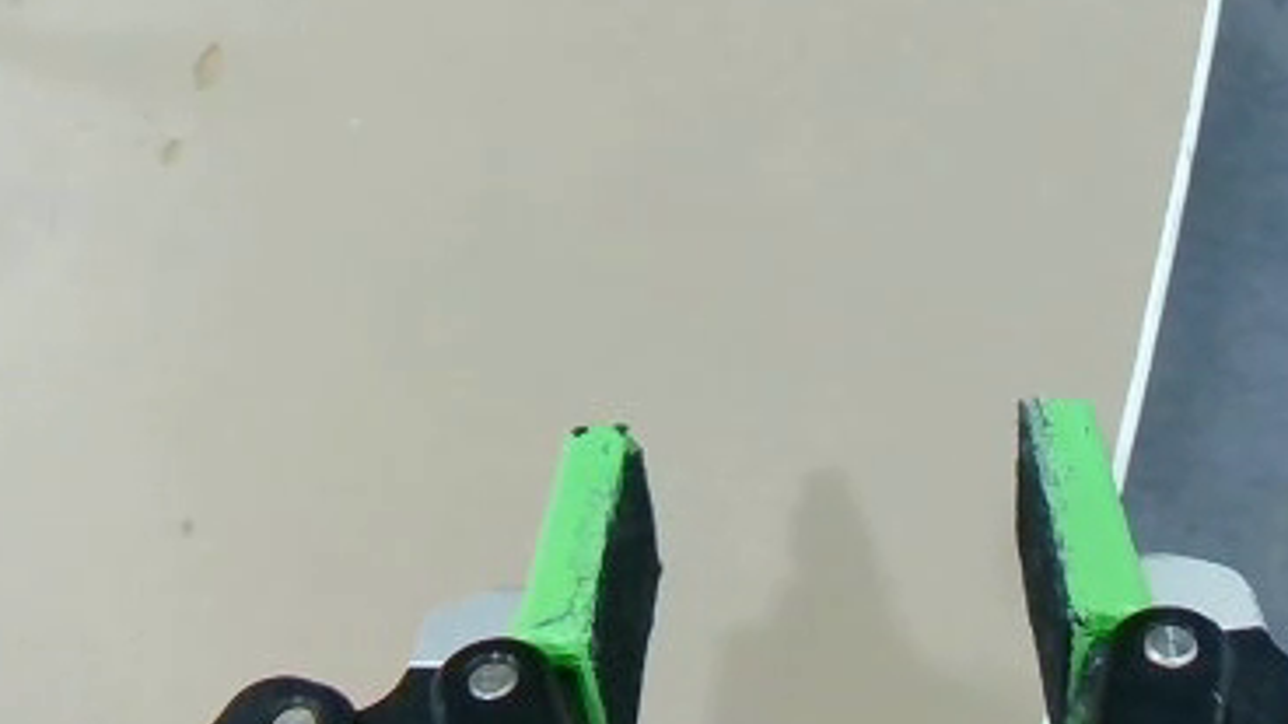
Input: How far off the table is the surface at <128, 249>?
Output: 0.0 in.
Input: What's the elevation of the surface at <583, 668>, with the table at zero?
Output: 5.1 in.
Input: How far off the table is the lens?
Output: 9.6 in.
